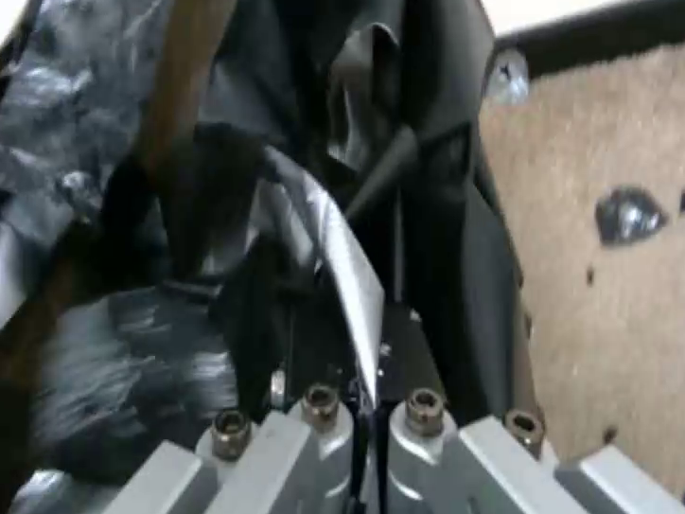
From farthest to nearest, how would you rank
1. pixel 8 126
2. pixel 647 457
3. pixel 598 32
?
1. pixel 598 32
2. pixel 647 457
3. pixel 8 126

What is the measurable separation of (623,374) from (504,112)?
270 mm

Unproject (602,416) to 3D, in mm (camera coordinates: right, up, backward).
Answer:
(232, -108, -423)

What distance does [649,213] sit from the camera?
47.5 cm

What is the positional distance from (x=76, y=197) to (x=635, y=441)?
1.470 feet

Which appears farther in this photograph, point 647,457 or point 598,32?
point 598,32

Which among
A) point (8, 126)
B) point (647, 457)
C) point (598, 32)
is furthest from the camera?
point (598, 32)

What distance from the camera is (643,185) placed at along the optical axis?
1.604 feet

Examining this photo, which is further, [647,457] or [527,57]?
[527,57]

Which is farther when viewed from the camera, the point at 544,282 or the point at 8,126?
the point at 544,282

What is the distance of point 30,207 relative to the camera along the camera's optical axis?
0.19m

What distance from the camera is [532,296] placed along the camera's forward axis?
0.48 m

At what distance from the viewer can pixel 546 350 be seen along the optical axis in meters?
0.46

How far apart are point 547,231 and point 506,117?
0.435 ft

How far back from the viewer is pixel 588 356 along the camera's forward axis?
444 millimetres

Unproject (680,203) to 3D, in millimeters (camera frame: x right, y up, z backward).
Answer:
(331, 39, -468)

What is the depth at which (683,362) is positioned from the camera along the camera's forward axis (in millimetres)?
417

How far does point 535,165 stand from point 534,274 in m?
0.11

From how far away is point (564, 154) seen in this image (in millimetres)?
535

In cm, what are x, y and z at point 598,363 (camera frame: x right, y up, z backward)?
(23.8, -7.4, -44.0)

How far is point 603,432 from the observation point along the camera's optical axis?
0.42 meters

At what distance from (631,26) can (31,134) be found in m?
0.60

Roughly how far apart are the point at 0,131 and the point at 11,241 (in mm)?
36
